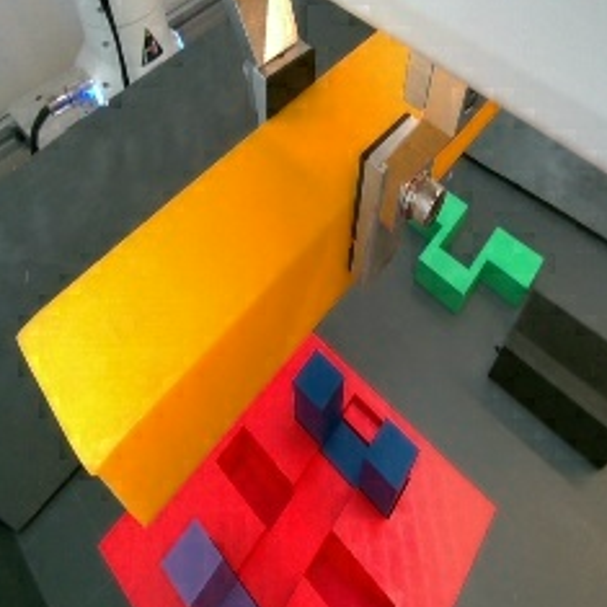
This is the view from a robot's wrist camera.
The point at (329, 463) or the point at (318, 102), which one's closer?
The point at (318, 102)
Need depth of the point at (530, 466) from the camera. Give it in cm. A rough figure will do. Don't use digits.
Forty centimetres
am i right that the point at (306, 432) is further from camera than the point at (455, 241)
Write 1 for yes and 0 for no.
0
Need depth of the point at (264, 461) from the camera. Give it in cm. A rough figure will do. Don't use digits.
Thirty-seven centimetres
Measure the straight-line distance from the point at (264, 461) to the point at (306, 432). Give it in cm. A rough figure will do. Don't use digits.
Five centimetres
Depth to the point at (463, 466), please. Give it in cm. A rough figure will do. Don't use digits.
Forty centimetres
